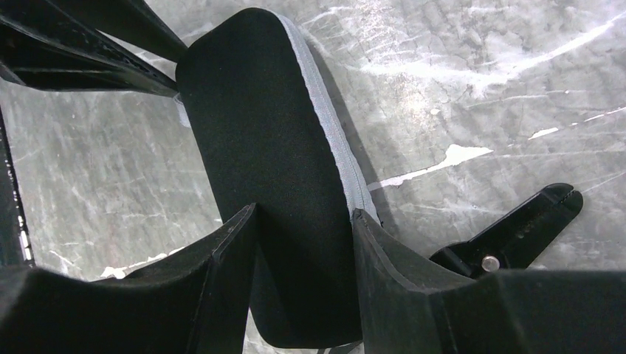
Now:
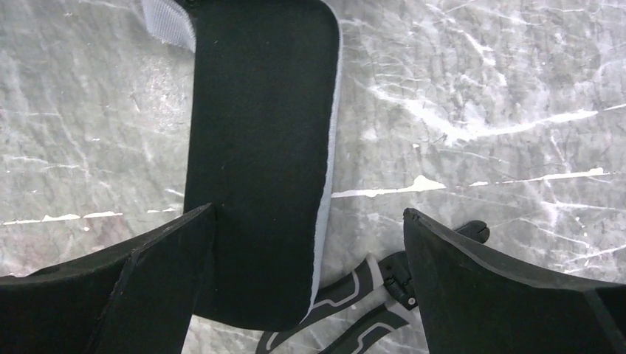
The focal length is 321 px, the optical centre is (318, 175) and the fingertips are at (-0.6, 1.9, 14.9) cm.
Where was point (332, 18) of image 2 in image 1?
[272, 17]
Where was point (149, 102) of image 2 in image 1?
[192, 148]
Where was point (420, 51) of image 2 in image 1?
[408, 6]
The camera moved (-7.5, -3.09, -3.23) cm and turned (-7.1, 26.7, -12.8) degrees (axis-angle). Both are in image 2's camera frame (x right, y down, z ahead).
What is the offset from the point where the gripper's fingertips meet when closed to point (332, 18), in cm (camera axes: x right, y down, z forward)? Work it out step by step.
Same point in image 1: (272, 17)
Lens distortion: small
With the camera's turn undone = (272, 17) rotated by (7.1, -26.7, 12.8) degrees = (140, -99)
Disparity in x = 140 − 332 = -192 px
Pixels from centre = 140 − 318 = -178 px
Depth = (focal length × move right − pixels from centre × move ahead) ÷ disparity = (321 × (-7.5) − (-178) × (-3.23)) ÷ (-192) = (-2407.5 − 574.94) ÷ (-192) = -2982.44 ÷ (-192) = 15.5 cm
Right of the camera = (x − centre x) × depth ÷ focal length = (332 − 318) × 15.5 ÷ 321 = 0.7 cm
Down from the camera = (y − centre y) × depth ÷ focal length = (18 − 175) × 15.5 ÷ 321 = -7.6 cm
Offset = (right, down, depth) − fingertips = (0.7, -7.6, 15.5) − (-0.6, 1.9, 14.9) = (1.3, -9.5, 0.6) cm
If I closed now, would that point be between the fingertips? no
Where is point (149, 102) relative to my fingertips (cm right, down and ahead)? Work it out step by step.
Same point in image 1: (192, 148)
Lens distortion: small
With the camera's turn undone = (192, 148) rotated by (7.1, -26.7, 12.8) degrees = (-26, 27)
Disparity in x = -26 − 149 = -175 px
Pixels from centre = -26 − 318 = -344 px
Depth = (focal length × move right − pixels from centre × move ahead) ÷ disparity = (321 × (-7.5) − (-344) × (-3.23)) ÷ (-175) = (-2407.5 − 1111.12) ÷ (-175) = -3518.62 ÷ (-175) = 20.1 cm
Right of the camera = (x − centre x) × depth ÷ focal length = (149 − 318) × 20.1 ÷ 321 = -10.6 cm
Down from the camera = (y − centre y) × depth ÷ focal length = (102 − 175) × 20.1 ÷ 321 = -4.6 cm
Offset = (right, down, depth) − fingertips = (-10.6, -4.6, 20.1) − (-0.6, 1.9, 14.9) = (-10.0, -6.5, 5.2) cm
If I closed now, would that point be between the fingertips? no
